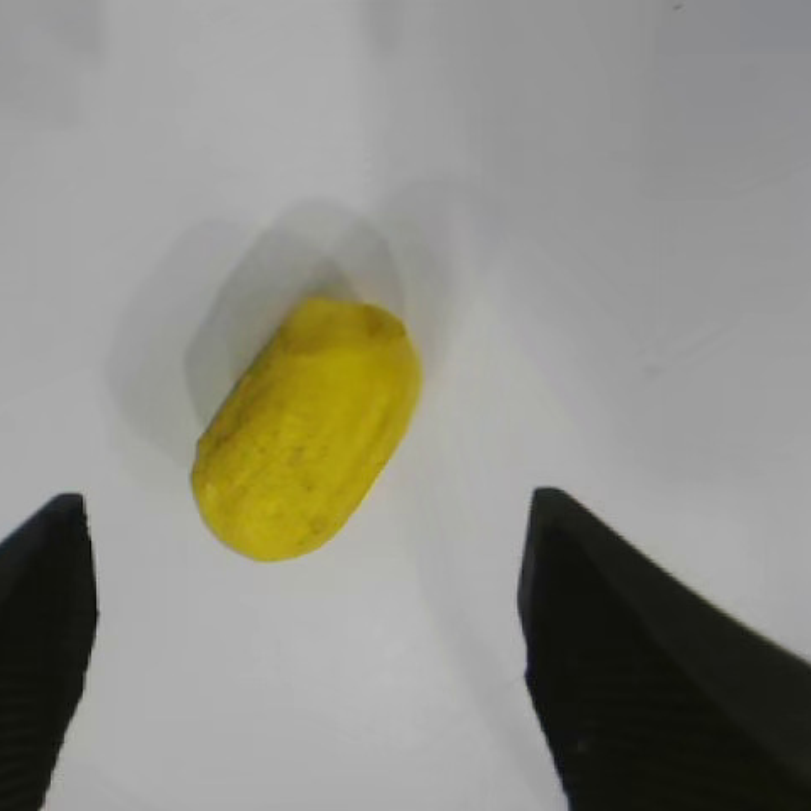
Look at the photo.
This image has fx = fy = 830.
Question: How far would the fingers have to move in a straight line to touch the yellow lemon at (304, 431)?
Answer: 7.2 centimetres

